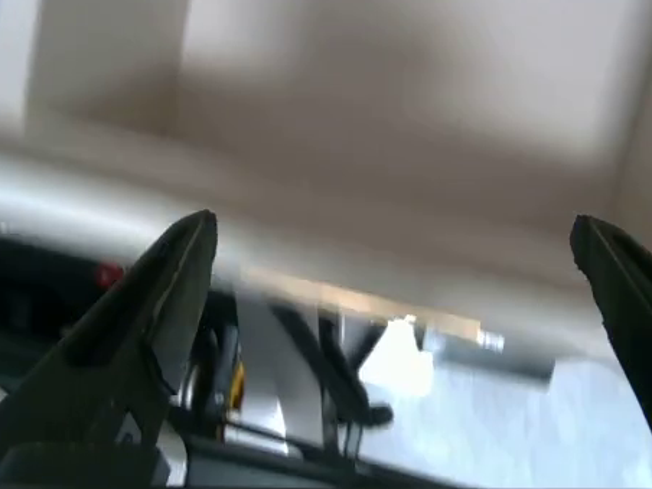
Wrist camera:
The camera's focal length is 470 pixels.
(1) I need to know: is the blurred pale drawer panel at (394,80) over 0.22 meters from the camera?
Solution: yep
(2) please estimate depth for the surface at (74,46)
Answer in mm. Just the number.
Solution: 243
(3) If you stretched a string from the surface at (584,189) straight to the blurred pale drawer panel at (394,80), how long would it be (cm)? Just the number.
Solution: 16.5
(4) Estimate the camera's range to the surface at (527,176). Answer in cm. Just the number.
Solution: 34.5
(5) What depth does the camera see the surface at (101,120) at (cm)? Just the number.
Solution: 28.1
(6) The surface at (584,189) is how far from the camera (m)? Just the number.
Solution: 0.340
